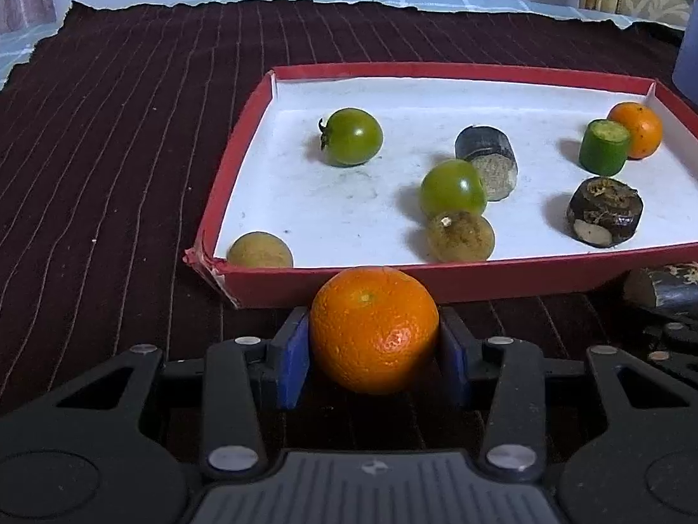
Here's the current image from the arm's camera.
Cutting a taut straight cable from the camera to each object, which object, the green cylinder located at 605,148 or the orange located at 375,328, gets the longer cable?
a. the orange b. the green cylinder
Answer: b.
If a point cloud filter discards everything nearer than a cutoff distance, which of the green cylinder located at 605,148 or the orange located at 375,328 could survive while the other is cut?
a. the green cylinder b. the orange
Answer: a.
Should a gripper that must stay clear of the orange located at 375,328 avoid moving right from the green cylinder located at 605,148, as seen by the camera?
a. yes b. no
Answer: b.
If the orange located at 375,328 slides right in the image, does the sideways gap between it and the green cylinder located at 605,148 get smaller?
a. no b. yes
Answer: b.
